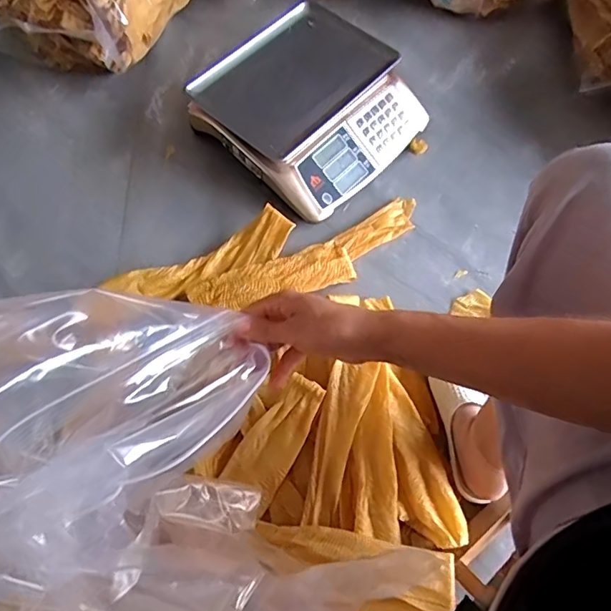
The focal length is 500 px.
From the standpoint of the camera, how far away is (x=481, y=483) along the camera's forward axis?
65.0cm

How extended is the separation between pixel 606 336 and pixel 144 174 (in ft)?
2.611

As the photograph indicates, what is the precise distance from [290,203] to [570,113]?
2.022ft

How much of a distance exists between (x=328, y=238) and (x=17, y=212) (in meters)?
0.548

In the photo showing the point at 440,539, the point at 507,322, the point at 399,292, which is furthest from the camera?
the point at 399,292

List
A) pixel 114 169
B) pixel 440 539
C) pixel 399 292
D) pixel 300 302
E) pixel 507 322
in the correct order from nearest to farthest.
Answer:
pixel 507 322
pixel 300 302
pixel 440 539
pixel 399 292
pixel 114 169

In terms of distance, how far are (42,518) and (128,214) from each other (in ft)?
2.193

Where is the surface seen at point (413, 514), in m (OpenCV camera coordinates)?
(0.140, 0.269, 0.641)

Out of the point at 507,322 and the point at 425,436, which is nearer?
the point at 507,322

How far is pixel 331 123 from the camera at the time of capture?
2.829ft

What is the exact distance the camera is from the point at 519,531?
0.469m

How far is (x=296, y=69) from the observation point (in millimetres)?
899

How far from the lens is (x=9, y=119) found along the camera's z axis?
965mm

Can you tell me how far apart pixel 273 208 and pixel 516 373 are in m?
0.553

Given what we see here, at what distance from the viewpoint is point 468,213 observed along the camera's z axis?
88.6cm

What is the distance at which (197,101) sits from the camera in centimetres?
85.1

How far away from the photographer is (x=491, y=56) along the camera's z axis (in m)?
1.101

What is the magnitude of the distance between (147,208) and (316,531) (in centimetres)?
58.7

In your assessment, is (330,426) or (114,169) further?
(114,169)

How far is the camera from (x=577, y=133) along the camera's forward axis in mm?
1001

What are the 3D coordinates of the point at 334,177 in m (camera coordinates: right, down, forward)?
(0.051, -0.223, 0.862)

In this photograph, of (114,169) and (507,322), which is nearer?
(507,322)

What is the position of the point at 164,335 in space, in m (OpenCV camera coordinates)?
(-0.102, 0.022, 0.363)
